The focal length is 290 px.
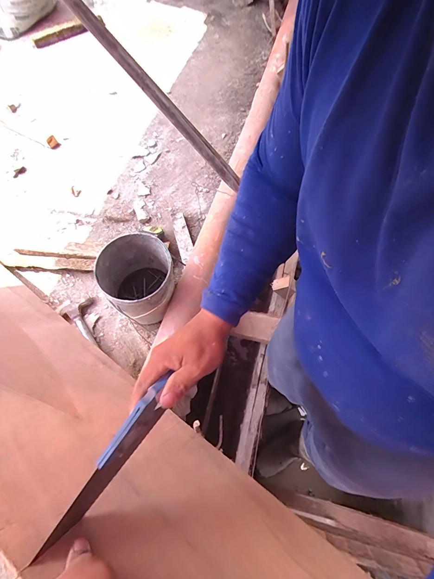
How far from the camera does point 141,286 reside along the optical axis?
0.829 metres

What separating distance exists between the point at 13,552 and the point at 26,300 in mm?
547

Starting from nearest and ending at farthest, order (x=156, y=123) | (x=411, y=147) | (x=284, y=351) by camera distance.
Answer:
(x=411, y=147)
(x=284, y=351)
(x=156, y=123)

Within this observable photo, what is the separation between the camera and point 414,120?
153mm

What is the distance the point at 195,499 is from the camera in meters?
0.454

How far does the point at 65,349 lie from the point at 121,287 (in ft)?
0.777

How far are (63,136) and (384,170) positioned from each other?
1.215 m

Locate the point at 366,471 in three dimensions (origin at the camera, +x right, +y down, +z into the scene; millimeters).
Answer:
(263, 320, 511)

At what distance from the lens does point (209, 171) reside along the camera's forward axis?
41.04 inches

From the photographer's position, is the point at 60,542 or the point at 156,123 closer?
the point at 60,542

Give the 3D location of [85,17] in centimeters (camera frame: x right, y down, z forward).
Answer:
(-19.7, -40.5, 43.3)

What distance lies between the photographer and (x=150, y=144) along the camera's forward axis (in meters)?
1.085

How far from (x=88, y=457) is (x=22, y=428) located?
4.36 inches

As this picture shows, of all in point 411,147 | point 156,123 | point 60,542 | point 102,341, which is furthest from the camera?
point 156,123

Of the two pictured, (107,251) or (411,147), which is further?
(107,251)

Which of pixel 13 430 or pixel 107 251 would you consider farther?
pixel 107 251

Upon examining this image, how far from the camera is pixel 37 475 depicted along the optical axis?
1.288 feet

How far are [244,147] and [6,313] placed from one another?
33.24 inches

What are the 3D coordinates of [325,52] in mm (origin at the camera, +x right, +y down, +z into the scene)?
(73, -159, 195)

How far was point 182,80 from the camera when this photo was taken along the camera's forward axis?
1.221m

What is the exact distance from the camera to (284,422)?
3.931 feet

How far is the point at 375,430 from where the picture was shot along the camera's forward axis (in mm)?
291

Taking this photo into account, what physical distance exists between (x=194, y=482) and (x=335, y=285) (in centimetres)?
42.3
